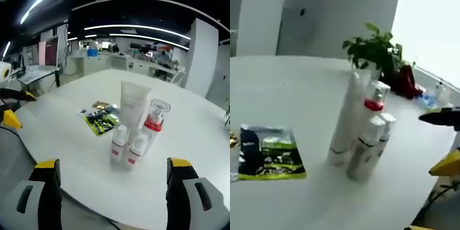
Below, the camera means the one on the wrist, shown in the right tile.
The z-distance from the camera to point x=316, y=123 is 486 mm.
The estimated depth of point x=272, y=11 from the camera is 2516 mm.
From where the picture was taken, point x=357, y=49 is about 1077 mm away.
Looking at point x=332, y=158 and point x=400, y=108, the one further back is point x=400, y=108.
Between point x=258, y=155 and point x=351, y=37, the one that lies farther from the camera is point x=351, y=37.
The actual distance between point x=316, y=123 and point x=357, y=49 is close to 738 mm.
